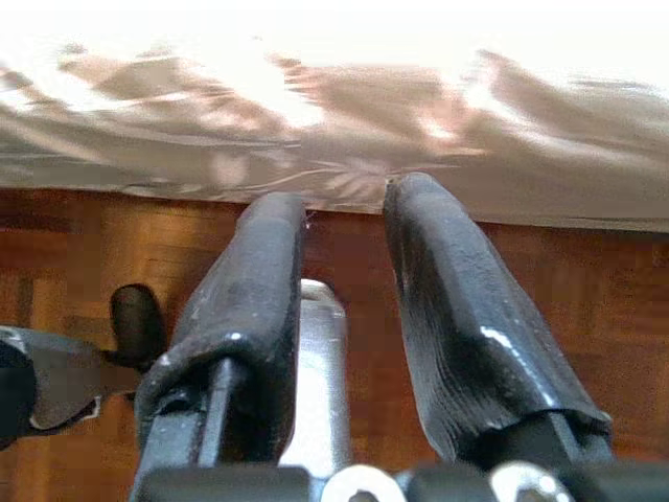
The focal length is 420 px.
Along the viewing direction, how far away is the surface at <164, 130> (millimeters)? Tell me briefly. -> The surface at <164, 130> lies at roughly 350 millimeters from the camera.
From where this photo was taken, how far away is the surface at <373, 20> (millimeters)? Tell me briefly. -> Seen from the camera, the surface at <373, 20> lies at a depth of 304 millimeters.
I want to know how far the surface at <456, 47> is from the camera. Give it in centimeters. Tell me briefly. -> The distance from the camera to the surface at <456, 47> is 31.1 centimeters.
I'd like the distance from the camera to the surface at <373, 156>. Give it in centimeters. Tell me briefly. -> The distance between the lens and the surface at <373, 156> is 39.3 centimeters.
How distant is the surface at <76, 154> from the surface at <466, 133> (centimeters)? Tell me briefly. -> distance from the surface at <466, 133> to the surface at <76, 154> is roughly 35.8 centimeters
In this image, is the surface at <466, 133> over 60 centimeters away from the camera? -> nope
